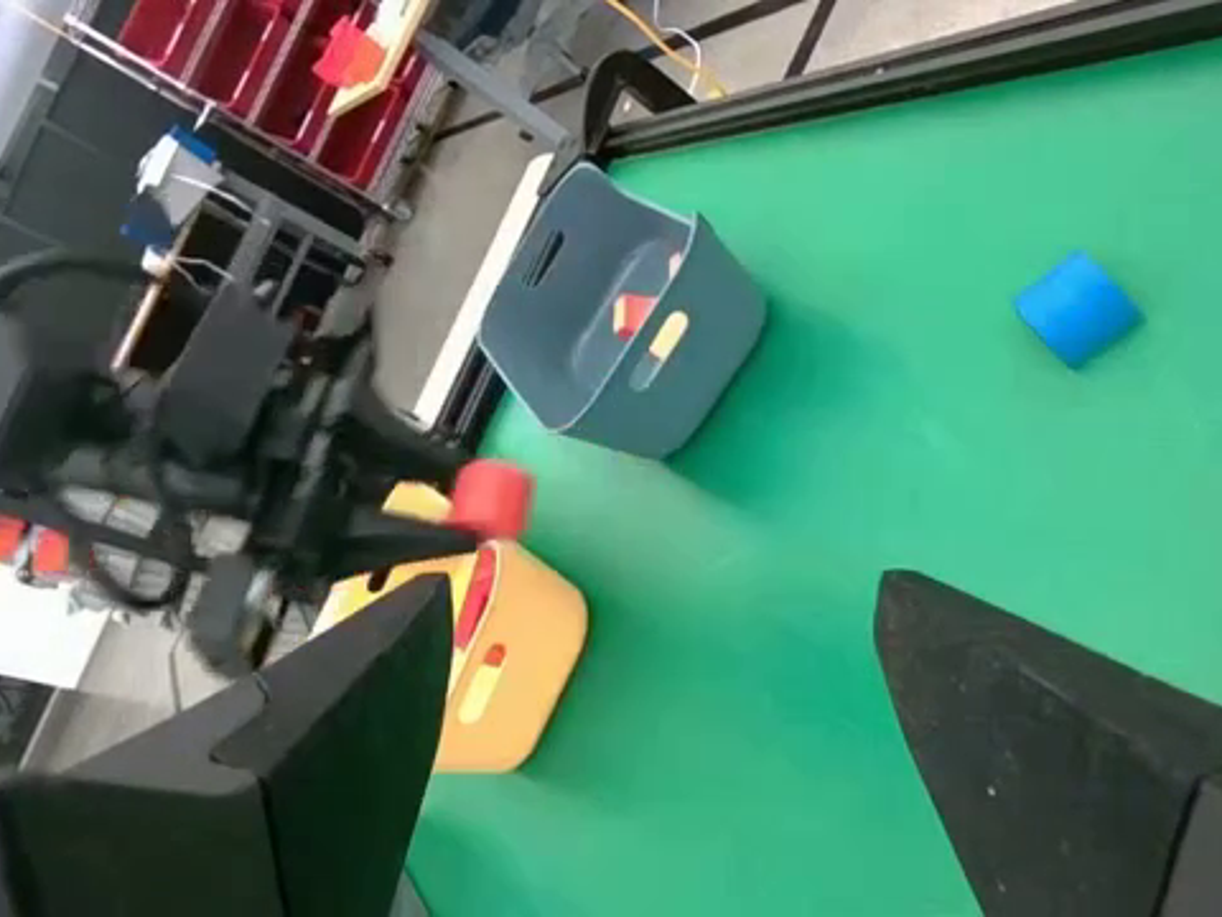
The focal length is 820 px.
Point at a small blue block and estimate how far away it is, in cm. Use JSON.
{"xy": [1078, 309], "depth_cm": 30.3}
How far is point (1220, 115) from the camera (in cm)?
30.7
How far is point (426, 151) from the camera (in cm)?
413.9
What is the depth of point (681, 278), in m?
0.415
